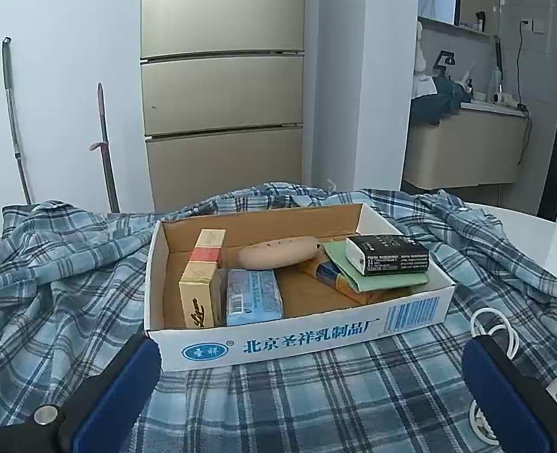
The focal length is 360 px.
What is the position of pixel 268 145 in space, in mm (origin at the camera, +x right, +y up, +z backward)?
(-37, 269, -1191)

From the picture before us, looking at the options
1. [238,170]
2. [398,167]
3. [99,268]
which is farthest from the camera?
[398,167]

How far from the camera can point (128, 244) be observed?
385 millimetres

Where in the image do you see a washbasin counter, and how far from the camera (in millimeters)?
[467,147], 1479 millimeters

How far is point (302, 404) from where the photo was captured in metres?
0.22

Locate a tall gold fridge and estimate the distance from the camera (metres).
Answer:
[223,29], 0.988 metres

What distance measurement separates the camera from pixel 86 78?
1.34m

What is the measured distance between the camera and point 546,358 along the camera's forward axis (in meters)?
0.22

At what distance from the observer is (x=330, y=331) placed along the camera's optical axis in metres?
0.25

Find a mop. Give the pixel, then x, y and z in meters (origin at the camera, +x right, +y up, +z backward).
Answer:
[12, 112], at (-1.235, 0.517, -1.270)

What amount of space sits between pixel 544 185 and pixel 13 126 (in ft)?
9.16

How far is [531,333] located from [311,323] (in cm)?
20.6

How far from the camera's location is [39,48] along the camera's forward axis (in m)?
1.21

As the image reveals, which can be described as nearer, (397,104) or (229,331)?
(229,331)

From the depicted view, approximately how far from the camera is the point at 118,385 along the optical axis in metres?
0.07

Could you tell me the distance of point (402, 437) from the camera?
18.7 cm

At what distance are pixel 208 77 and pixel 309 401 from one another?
40.64 inches

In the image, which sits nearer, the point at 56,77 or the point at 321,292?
the point at 321,292

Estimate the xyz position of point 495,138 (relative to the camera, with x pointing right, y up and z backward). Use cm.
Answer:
(104.7, 43.7, -149.8)

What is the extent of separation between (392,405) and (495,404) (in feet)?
0.53
